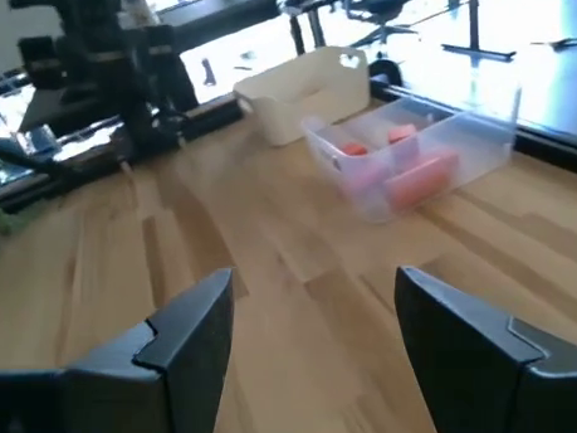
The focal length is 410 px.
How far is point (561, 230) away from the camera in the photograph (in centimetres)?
34.0

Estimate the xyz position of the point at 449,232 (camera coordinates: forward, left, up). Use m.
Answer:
(0.375, -0.147, -0.014)

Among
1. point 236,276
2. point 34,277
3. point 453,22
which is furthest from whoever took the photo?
point 453,22

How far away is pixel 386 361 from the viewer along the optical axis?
285 mm

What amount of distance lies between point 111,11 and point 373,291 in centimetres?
48.4

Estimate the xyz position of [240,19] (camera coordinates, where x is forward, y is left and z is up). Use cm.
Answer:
(111.9, 13.2, 54.3)

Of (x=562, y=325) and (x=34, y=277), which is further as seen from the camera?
(x=34, y=277)

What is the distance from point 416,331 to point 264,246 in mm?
343

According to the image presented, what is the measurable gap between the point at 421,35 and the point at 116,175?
3.920 metres

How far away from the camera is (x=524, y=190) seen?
0.393 metres

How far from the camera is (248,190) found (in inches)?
21.25

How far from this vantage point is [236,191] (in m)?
0.545

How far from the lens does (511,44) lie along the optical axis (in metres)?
3.171

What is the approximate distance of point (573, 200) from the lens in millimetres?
365

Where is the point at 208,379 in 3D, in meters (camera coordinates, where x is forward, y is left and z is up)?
(0.081, 0.016, -0.032)

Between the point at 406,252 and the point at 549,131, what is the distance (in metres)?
0.212

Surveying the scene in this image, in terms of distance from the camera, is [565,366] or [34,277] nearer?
[565,366]

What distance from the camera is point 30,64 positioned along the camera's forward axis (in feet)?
1.630

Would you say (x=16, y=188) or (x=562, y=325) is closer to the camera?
(x=562, y=325)

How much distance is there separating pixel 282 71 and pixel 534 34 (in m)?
3.331

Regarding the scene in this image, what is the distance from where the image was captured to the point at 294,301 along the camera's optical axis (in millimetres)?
354

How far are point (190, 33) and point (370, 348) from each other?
1.010 meters

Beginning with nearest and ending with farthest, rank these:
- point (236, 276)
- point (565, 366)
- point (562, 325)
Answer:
point (565, 366) < point (562, 325) < point (236, 276)
